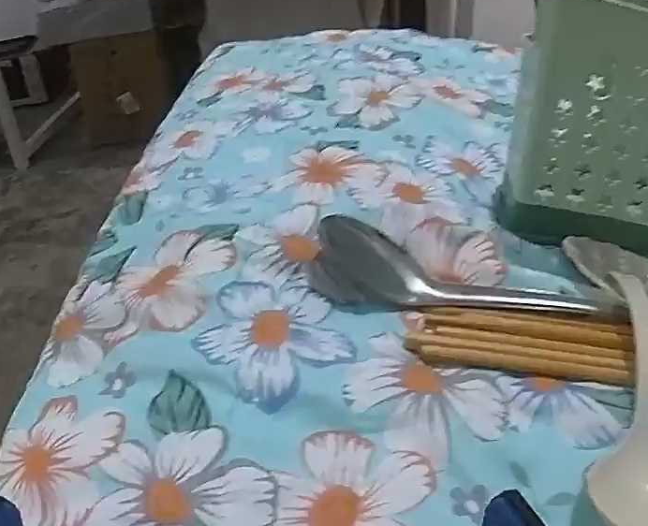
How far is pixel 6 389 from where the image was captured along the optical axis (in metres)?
0.833

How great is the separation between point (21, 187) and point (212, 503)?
54.31 inches

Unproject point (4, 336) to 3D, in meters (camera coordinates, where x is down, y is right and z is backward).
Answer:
(0.121, -0.579, -0.927)

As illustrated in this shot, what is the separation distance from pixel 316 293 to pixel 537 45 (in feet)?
0.553

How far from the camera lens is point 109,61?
131.9 cm

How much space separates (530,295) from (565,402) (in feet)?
0.201

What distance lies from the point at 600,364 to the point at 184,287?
192 millimetres

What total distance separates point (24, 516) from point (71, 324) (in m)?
0.108

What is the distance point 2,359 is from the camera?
88.4cm

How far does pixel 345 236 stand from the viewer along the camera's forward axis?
0.270 metres

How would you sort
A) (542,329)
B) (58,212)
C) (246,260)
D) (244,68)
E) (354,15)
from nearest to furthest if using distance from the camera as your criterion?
(542,329) < (246,260) < (244,68) < (58,212) < (354,15)

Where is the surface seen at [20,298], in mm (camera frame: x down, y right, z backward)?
(56, -586, -1007)

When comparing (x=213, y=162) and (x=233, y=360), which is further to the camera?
(x=213, y=162)

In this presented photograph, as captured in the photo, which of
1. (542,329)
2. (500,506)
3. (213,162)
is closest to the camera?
(500,506)

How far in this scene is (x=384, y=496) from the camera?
7.55 inches

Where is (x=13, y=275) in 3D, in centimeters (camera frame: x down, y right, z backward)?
(1.1, -63.2, -106.0)

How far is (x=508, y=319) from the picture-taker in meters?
0.259

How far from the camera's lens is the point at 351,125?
0.395m

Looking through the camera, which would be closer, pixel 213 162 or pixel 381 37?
pixel 213 162

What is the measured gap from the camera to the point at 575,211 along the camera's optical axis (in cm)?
30.2

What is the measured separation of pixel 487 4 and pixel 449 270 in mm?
1729

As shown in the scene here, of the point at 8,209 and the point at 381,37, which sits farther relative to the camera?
the point at 8,209

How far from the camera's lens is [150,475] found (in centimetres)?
19.2
